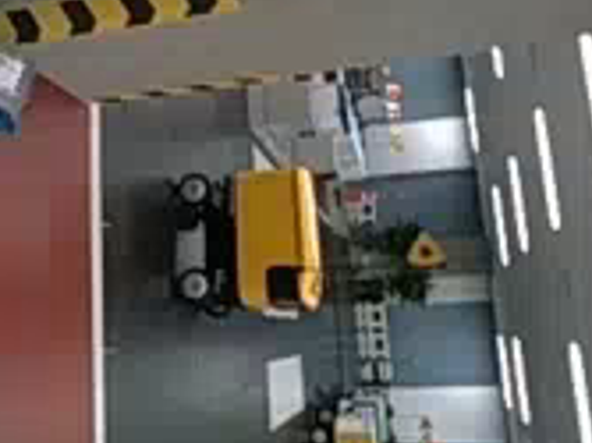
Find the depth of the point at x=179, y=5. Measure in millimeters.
2208 millimeters
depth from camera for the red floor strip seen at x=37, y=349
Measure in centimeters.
254.9 centimeters
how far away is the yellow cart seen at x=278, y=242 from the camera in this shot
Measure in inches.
161.8 inches
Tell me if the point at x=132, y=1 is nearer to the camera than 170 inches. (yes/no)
yes
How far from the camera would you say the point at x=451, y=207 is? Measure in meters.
15.274 meters
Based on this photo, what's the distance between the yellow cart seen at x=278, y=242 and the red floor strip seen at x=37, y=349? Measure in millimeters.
1771 millimeters
